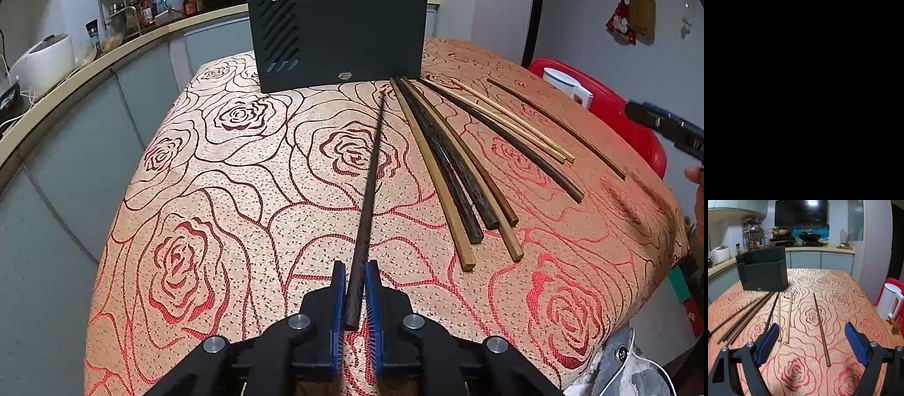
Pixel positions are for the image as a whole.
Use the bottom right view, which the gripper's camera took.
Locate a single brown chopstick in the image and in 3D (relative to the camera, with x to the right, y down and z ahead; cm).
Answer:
[822, 331], at (3.5, 7.5, 21.2)

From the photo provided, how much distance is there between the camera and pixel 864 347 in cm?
6.3

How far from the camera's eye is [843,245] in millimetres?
1282

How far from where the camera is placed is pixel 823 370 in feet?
0.446

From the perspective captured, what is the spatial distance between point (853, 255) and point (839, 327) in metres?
1.057

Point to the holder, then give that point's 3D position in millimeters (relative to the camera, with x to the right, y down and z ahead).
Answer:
[764, 273], at (-152, -90, 334)

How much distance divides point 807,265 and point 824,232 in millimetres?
750

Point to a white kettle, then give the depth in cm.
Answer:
(891,300), 44.7 cm

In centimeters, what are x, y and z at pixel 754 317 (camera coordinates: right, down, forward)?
(-14.5, 5.5, 25.2)

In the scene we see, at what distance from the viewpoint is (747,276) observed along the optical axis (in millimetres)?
355

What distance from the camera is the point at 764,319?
9.73 inches

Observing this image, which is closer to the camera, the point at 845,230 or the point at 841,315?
the point at 841,315

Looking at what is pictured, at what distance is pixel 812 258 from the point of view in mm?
1100

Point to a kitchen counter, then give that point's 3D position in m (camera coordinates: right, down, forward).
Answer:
[821,248], at (0.166, -0.555, 1.024)

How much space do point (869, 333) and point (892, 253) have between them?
996 mm

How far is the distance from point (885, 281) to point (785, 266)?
29.90 inches

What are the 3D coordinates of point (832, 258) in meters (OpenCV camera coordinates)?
(0.297, -0.452, 1.059)

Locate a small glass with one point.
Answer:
[896, 328]

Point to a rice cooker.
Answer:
[720,253]

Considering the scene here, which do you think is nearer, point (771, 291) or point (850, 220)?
point (771, 291)

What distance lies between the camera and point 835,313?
26.2 centimetres

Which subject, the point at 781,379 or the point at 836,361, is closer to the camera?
the point at 781,379

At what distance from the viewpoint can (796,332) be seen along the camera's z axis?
0.213 metres
